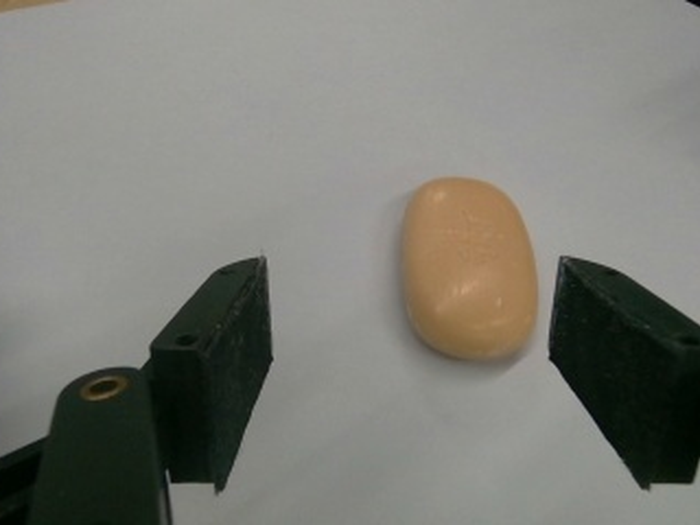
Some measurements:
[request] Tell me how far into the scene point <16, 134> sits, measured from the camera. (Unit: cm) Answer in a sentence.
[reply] It's roughly 25.1 centimeters from the lens.
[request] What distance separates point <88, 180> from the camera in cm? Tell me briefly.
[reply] Close to 23.5 centimeters.
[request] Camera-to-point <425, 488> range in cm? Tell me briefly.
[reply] Depth: 16.1 centimeters.
